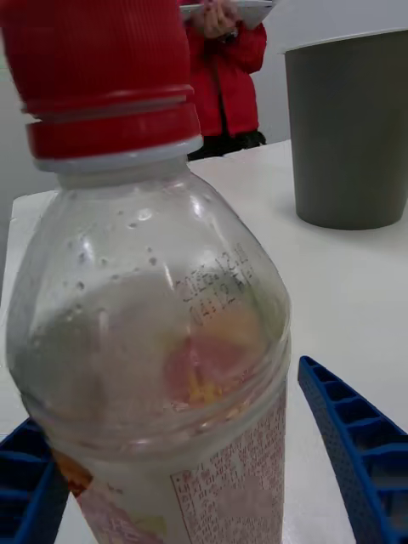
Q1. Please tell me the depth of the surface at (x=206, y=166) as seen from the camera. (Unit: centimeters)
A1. About 94.2 cm

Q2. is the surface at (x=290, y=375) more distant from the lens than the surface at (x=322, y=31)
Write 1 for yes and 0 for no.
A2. 0

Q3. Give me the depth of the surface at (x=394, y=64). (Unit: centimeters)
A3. About 34.6 cm

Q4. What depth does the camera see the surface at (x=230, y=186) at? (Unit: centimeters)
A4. About 72.7 cm

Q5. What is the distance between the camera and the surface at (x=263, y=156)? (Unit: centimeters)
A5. About 95.0 cm

